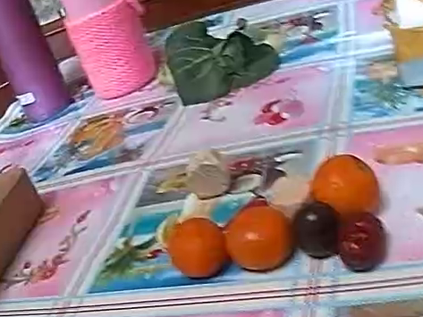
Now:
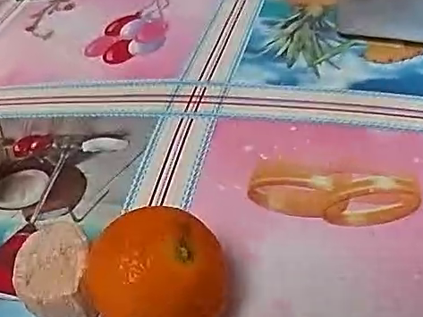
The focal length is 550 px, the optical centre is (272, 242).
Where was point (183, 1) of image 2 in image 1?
[305, 89]
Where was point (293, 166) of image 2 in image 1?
[396, 146]
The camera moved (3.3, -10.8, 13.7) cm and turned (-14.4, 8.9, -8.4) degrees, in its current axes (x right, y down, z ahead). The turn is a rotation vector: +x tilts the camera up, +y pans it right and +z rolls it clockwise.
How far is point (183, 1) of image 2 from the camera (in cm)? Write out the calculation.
Same point in image 1: (305, 89)
Lens distortion: too large to triangulate
Depth by eye ~ 25.8 cm
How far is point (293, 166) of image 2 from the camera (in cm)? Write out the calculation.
Same point in image 1: (396, 146)
Lens distortion: small
Without the rotation = (396, 146) rotated by (14.4, -8.9, 8.4) degrees = (338, 13)
Parallax in y = 13 - 166 = -153 px
Pixels from centre = 13 - 242 = -229 px
Depth = (focal length * move down - pixels from centre * move ahead) / parallax = (550 * (-10.8) - (-229) * 13.7) / (-153) = (-5940 - (-3137.3)) / (-153) = -2802.7 / (-153) = 18.3 cm
